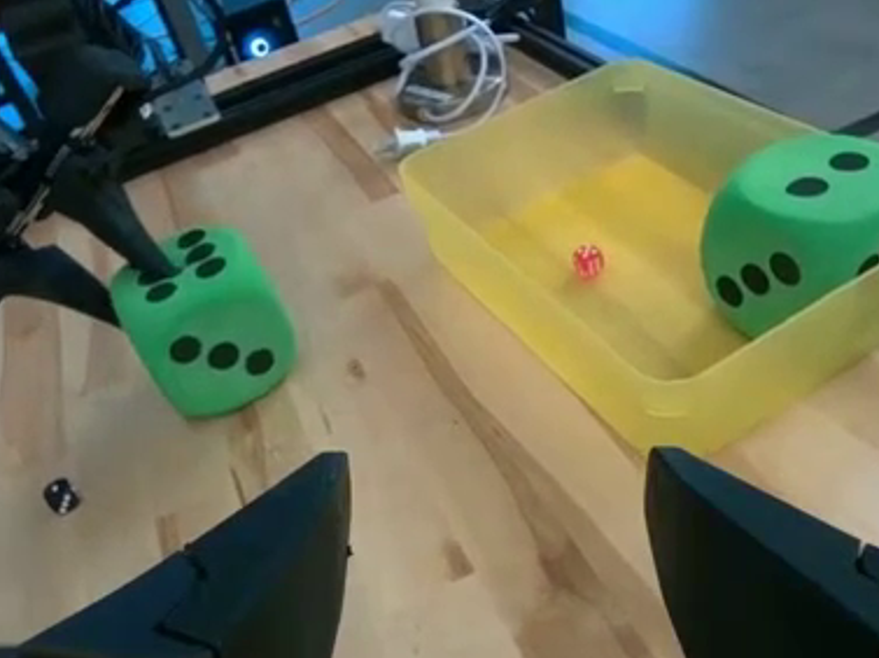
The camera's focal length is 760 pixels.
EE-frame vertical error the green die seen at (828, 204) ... 0.6 cm up
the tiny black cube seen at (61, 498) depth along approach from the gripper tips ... 25.5 cm
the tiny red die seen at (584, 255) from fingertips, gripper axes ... 7.1 cm right, then 4.2 cm down, then 35.2 cm forward
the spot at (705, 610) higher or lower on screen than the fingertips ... lower
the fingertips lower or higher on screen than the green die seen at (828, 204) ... lower
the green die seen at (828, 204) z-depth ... 33.0 cm
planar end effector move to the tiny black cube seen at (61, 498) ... 21.5 cm left, then 15.1 cm down
